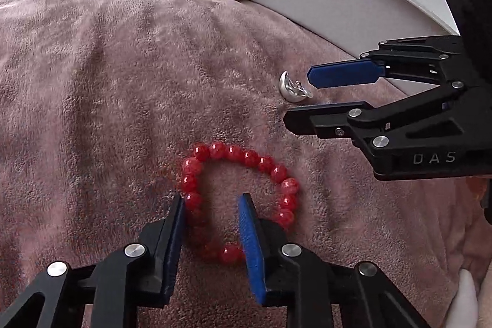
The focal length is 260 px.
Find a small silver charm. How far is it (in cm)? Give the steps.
Location: (294, 93)
Opposite edges: (280, 79), (303, 100)
Span in pixels = sqrt((303 - 280)^2 + (100 - 79)^2) = 31 px
Physical span: about 2.4 cm
Distance = focal length * physical span / span in pixels = 260 * 2.4 / 31 = 20.1 cm
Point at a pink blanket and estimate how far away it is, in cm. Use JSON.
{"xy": [44, 106], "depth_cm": 13.3}
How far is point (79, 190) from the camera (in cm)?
11.2
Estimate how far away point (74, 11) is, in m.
0.195
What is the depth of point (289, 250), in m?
0.076
